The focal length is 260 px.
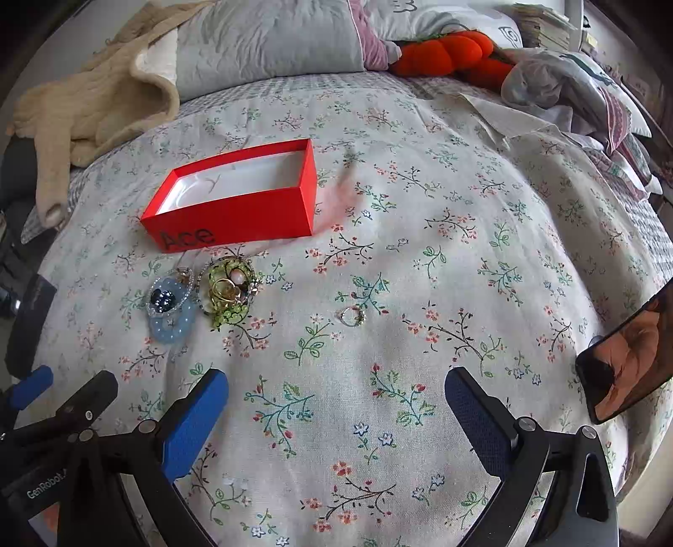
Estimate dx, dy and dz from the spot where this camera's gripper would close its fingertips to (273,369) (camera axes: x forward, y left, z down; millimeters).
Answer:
(42, 46, 14)

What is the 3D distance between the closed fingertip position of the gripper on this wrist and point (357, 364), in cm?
4.9

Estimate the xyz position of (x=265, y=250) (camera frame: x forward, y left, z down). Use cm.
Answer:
(23.2, 6.8, -4.3)

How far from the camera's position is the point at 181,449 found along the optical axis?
0.061 metres

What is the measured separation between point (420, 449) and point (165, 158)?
0.618 metres

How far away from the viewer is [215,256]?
0.755 feet

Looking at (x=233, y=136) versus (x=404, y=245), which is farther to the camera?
(x=233, y=136)

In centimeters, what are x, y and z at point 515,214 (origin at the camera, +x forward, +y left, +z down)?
(23.6, -20.4, -9.4)

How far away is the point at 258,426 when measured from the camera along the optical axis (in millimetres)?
149

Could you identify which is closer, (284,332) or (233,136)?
(284,332)

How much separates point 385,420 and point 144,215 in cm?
29.1

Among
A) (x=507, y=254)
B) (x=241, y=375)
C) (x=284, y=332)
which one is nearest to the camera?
(x=241, y=375)

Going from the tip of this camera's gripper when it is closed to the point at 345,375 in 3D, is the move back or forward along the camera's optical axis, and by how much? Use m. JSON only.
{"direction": "forward", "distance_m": 0.041}

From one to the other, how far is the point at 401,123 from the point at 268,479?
0.508m

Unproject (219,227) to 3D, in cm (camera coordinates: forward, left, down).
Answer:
(22.1, 11.1, -6.5)

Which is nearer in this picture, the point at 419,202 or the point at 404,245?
the point at 404,245

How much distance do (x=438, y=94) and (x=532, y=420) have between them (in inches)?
25.97

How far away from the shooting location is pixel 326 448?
5.71 inches

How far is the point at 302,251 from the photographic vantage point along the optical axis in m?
0.224

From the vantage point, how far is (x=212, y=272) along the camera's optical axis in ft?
0.688

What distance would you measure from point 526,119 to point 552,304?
38.6 cm

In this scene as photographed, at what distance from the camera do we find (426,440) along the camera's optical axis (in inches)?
5.63

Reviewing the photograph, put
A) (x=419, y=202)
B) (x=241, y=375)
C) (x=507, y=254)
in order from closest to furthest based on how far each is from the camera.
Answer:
1. (x=241, y=375)
2. (x=507, y=254)
3. (x=419, y=202)

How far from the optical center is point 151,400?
164 mm

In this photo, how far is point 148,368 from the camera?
181mm

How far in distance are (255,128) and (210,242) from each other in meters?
0.296

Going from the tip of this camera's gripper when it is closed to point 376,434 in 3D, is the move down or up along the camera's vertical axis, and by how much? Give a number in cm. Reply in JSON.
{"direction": "down", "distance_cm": 5.2}
